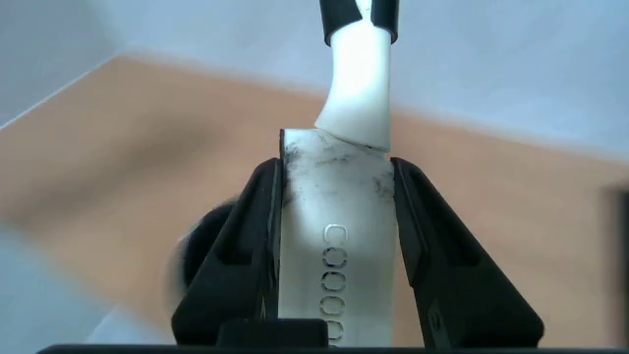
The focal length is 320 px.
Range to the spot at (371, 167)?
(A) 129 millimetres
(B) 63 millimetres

A

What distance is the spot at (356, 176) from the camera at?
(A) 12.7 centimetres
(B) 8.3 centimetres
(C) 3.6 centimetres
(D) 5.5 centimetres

A

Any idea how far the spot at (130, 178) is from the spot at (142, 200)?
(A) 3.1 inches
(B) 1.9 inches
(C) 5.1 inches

A

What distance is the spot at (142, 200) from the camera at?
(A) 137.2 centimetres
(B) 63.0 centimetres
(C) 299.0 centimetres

B

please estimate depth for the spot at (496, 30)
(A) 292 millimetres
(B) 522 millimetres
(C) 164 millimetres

B

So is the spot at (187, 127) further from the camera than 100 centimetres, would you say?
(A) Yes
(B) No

B

